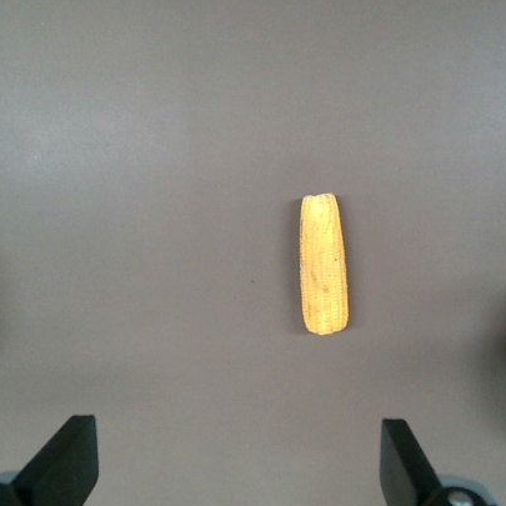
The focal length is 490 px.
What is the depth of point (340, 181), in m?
0.55
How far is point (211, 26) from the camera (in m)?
0.53
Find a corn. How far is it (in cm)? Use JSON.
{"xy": [324, 271], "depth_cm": 51.9}
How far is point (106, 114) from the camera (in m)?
0.55
